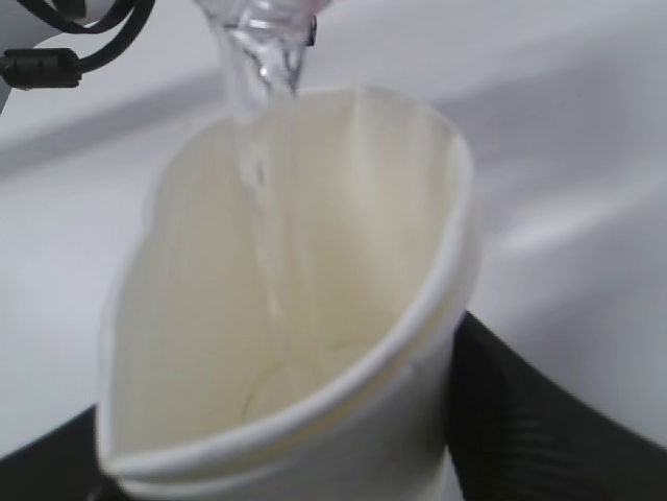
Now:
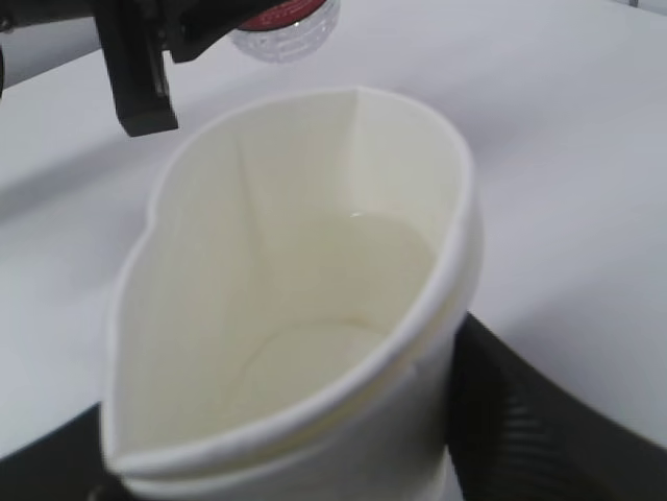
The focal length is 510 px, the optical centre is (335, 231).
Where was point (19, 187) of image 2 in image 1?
[129, 106]
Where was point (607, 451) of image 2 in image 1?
on the gripper
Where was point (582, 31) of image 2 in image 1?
out of view
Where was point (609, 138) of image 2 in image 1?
out of view
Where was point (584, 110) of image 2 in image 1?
out of view
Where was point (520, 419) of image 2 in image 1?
on the gripper
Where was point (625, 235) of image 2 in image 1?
out of view
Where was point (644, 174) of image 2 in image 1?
out of view
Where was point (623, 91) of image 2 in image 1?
out of view
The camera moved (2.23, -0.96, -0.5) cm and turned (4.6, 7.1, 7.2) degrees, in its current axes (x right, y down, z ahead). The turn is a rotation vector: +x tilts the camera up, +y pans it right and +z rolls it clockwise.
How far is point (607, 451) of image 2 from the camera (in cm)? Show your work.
Same point in image 1: it moves with the camera, so can't triangulate
Estimated depth ≈ 6.7 cm
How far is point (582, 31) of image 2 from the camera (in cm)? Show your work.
Same point in image 1: out of view, so can't triangulate
Estimated depth ≈ 38.8 cm
